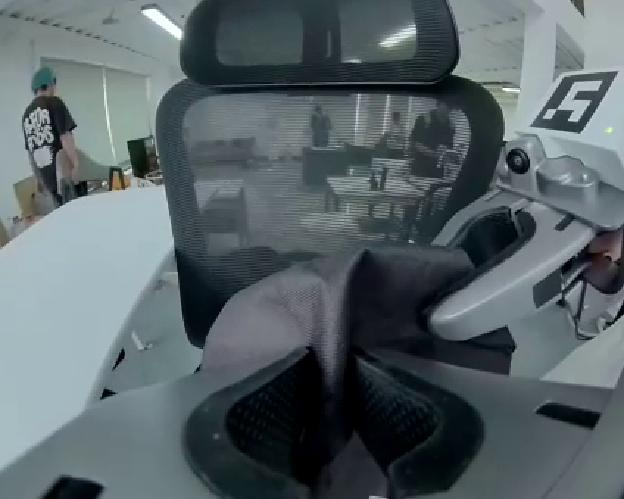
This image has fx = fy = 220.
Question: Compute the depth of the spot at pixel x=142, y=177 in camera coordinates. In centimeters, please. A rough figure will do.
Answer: 335 cm

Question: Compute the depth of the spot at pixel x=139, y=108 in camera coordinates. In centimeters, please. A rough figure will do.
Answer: 340 cm

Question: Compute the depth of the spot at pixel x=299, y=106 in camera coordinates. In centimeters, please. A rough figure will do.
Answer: 27 cm

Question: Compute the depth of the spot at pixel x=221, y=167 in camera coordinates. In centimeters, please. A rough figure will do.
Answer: 32 cm

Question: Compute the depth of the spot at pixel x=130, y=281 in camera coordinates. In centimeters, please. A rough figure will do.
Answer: 25 cm

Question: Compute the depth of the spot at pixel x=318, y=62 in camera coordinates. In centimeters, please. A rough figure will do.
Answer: 23 cm

